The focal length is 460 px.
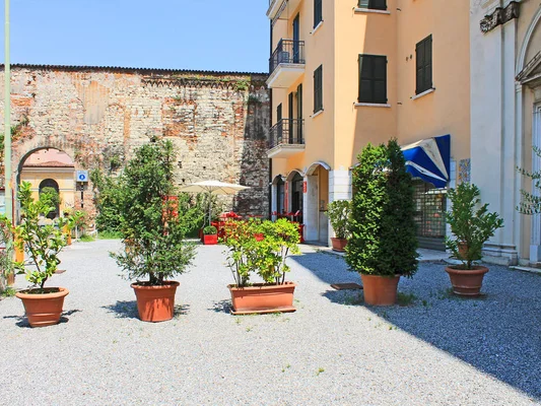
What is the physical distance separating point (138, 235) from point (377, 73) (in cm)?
1081

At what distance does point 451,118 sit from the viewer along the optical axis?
11.4 m

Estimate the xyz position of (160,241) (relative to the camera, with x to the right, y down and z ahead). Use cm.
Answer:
(-136, 47, 570)

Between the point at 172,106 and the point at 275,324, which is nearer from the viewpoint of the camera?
the point at 275,324

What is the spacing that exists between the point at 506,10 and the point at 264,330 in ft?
27.2

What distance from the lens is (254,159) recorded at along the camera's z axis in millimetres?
22768

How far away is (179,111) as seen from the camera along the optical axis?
22.1m

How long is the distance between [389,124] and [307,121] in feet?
12.1

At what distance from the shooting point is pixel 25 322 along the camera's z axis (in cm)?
585

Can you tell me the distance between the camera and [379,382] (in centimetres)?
380

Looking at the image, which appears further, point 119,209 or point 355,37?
point 355,37

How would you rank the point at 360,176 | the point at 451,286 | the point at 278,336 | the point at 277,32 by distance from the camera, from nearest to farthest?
the point at 278,336 → the point at 360,176 → the point at 451,286 → the point at 277,32

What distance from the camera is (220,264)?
11.4m

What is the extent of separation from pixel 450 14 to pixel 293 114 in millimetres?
8443

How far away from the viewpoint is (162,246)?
5715 mm

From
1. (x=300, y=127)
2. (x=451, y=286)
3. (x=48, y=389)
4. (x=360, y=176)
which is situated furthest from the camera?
(x=300, y=127)

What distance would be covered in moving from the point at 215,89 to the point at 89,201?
26.3 feet

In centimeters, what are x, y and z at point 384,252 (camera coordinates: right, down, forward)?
(153, 66, 628)

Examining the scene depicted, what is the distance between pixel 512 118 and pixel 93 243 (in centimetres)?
1500

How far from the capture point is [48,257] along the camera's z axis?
5772mm

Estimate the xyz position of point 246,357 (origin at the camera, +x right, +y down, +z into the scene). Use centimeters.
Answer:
(-23, 148, 441)

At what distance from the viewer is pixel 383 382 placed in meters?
3.80

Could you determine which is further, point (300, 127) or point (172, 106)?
point (172, 106)
